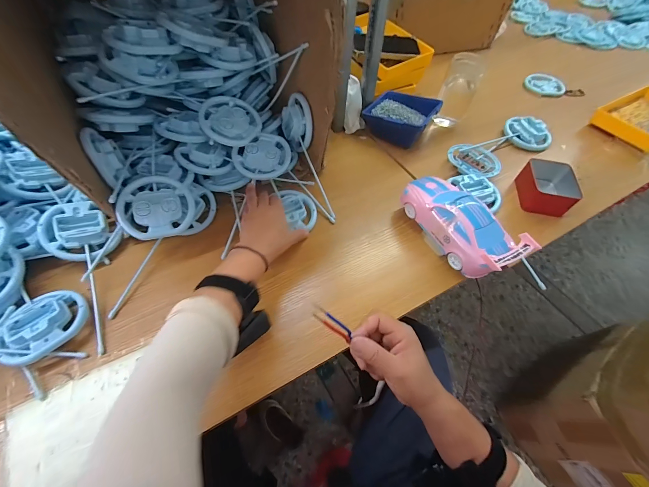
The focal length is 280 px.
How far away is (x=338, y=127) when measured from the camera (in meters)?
0.657

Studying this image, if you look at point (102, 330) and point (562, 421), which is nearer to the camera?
point (102, 330)

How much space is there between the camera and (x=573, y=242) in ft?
4.258

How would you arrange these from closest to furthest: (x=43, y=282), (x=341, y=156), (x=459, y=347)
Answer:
(x=43, y=282) < (x=341, y=156) < (x=459, y=347)

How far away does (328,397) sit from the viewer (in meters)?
1.026

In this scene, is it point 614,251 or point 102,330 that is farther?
point 614,251

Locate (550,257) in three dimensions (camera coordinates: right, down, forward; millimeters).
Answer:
(1012, 60, 1261)

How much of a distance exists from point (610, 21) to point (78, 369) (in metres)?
1.672

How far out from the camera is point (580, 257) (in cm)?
124.3

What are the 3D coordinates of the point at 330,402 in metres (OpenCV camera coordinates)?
(0.022, 0.576, 1.019)

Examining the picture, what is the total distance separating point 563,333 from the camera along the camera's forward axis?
1.091 metres

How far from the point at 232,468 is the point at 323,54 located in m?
0.799

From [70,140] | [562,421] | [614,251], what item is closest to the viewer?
[70,140]

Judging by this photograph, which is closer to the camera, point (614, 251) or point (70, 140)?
point (70, 140)

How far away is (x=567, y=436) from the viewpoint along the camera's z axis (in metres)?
0.738

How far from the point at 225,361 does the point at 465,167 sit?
21.48 inches

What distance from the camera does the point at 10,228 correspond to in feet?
1.370

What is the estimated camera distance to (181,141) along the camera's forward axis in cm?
49.6

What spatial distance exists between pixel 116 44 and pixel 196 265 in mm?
339

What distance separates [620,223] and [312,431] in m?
1.593

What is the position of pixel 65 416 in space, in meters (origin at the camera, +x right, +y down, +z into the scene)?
(-0.310, 0.207, 0.334)

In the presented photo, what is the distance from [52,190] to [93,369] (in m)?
0.321

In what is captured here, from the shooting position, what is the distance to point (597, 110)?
654mm
